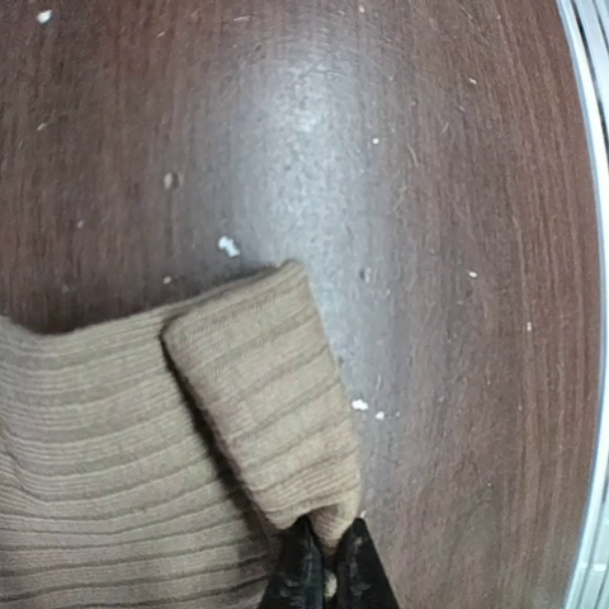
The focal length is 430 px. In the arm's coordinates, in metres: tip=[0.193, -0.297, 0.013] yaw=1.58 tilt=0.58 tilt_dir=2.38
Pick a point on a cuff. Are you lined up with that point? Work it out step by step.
Cuff: at (269, 406)
Spot straight below the gripper: (312, 521)
Gap right in the image: about -0.015 m
Gap up in the image: about 0.035 m
Image right, in the arm's axes = (cos(yaw), sin(yaw)) = (cos(1.58), sin(1.58)) = (-0.009, 1.000)
Image up, in the arm's axes = (-sin(yaw), cos(yaw)) = (-1.000, -0.009)
Move = gap right * image right + gap up * image up = -0.015 * (-0.009, 1.000) + 0.035 * (-1.000, -0.009) = (-0.035, -0.015) m
Target = tip + move = (0.193, -0.297) + (-0.035, -0.015) = (0.158, -0.312) m
Length of the move = sqrt((-0.035)^2 + (-0.015)^2) = 0.038 m
Lined up (within 0.02 m)? 0.038 >= 0.02, so no
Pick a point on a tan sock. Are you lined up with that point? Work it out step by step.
Tan sock: at (74, 470)
Spot straight below the gripper: (312, 521)
Gap right in the image: about -0.056 m
Gap up in the image: about 0.021 m
Image right, in the arm's axes = (cos(yaw), sin(yaw)) = (cos(1.58), sin(1.58)) = (-0.009, 1.000)
Image up, in the arm's axes = (-sin(yaw), cos(yaw)) = (-1.000, -0.009)
Move = gap right * image right + gap up * image up = -0.056 * (-0.009, 1.000) + 0.021 * (-1.000, -0.009) = (-0.020, -0.056) m
Target = tip + move = (0.193, -0.297) + (-0.020, -0.056) = (0.173, -0.353) m
Length of the move = sqrt((-0.020)^2 + (-0.056)^2) = 0.059 m
Lined up (within 0.02 m)? 0.059 >= 0.02, so no
